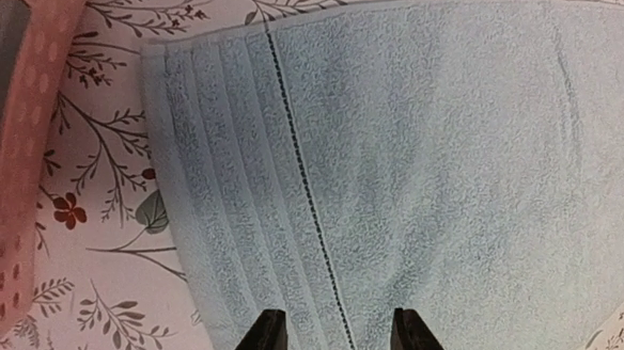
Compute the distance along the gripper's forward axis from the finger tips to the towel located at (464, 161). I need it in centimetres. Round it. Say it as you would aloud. Thirteen centimetres
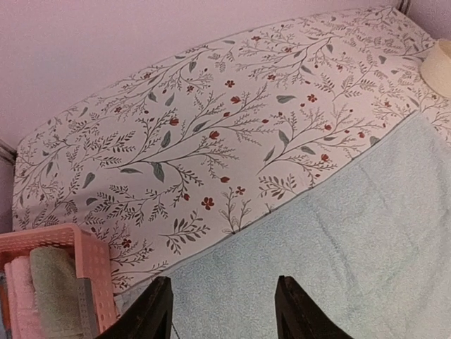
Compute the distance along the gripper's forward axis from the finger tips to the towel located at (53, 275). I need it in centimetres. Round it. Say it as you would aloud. Nine centimetres
